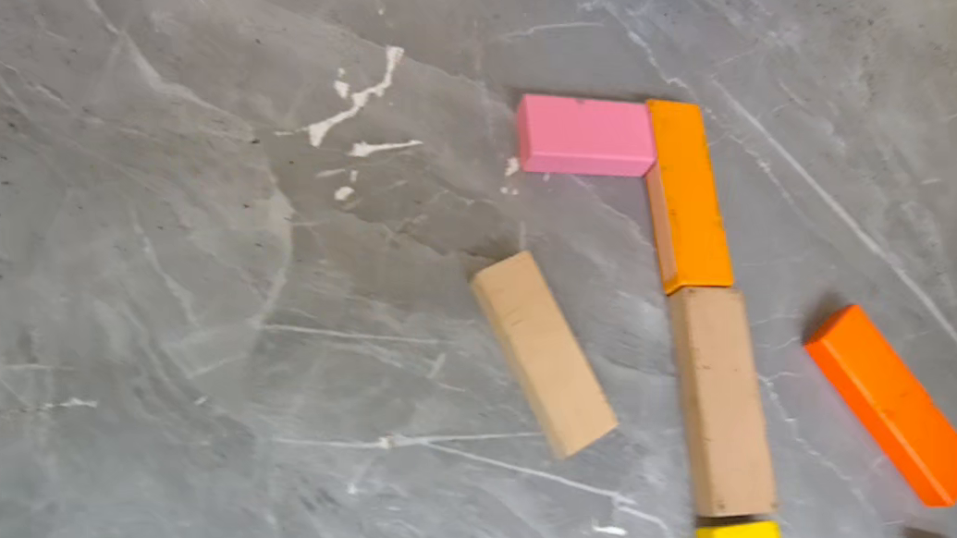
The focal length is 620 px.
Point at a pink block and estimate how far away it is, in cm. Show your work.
Pixel: (581, 136)
Edges: (584, 174), (588, 99)
Span in the image = sqrt((588 - 584)^2 + (174 - 99)^2) = 75 px
Real span: about 3.2 cm
Depth = focal length * real span / span in the image = 620 * 3.2 / 75 = 26.5 cm
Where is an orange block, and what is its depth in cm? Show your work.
Pixel: (852, 351)
Edges: (868, 429), (923, 387)
Span in the image = sqrt((923 - 868)^2 + (429 - 387)^2) = 69 px
Real span: about 3.3 cm
Depth = focal length * real span / span in the image = 620 * 3.3 / 69 = 29.7 cm
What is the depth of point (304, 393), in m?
0.23
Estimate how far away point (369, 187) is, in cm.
25.4
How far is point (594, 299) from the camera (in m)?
0.27
